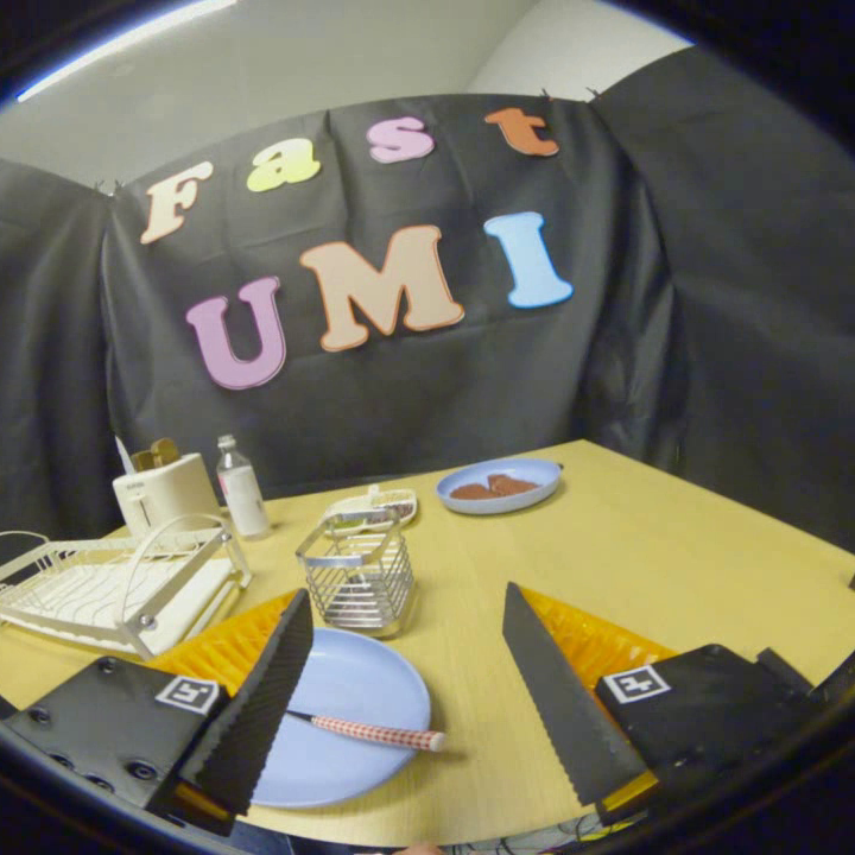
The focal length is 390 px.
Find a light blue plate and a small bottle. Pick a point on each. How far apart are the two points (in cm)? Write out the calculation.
Light blue plate: at (530, 470), depth ≈ 62.4 cm
Small bottle: at (235, 470), depth ≈ 57.8 cm
Offset in the image plane ≈ 47.8 cm
Depth offset = 62.4 − 57.8 = 4.6 cm
Straight-line distance = √(offset in the image plane² + depth offset²) = √(47.8² + 4.6²) = 48.0 cm
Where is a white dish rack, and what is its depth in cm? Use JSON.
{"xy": [145, 601], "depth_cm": 23.8}
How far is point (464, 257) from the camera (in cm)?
83.8
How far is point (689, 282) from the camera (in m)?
0.69
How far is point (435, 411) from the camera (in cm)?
92.2
